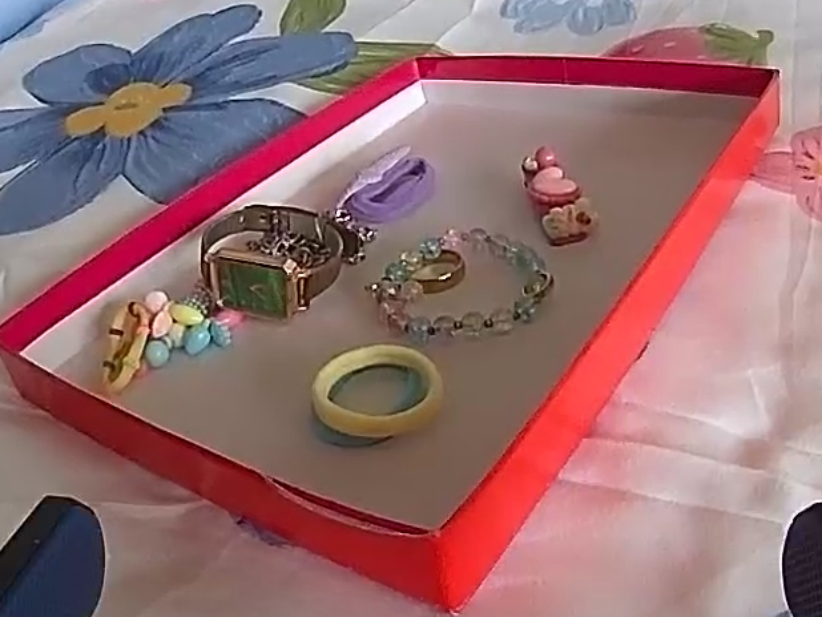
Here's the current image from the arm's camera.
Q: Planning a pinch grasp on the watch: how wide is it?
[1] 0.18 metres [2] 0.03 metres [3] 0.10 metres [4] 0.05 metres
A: [4]
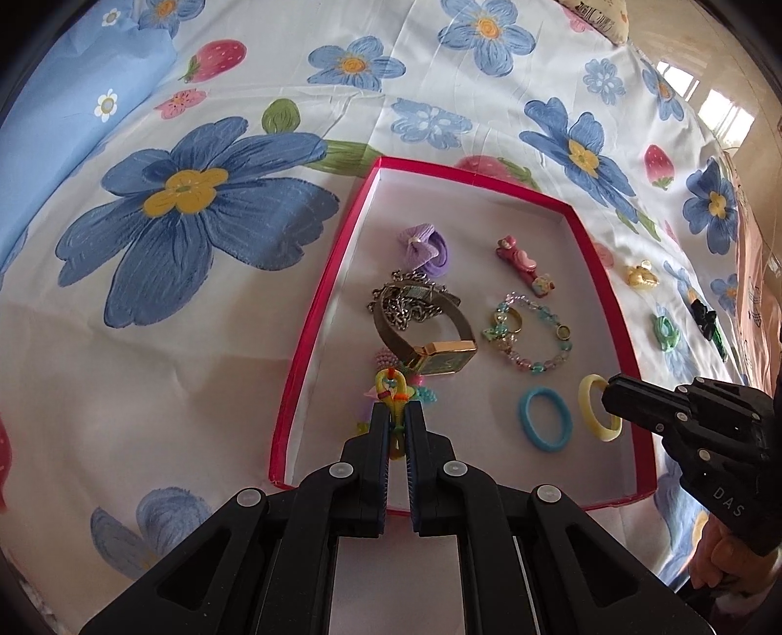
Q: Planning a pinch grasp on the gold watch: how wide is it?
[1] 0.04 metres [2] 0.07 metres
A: [2]
